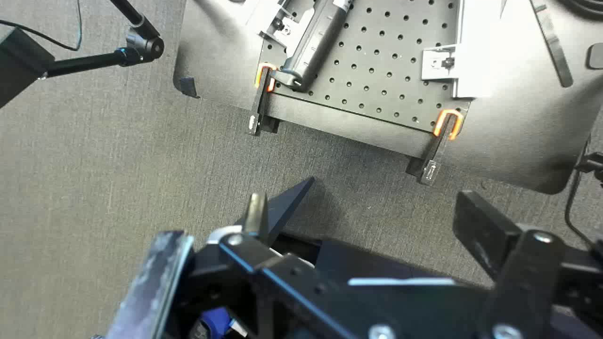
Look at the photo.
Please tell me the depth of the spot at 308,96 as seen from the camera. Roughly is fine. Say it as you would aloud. Five hundred thirteen millimetres
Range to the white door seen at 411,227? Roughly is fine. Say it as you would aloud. No white door in view
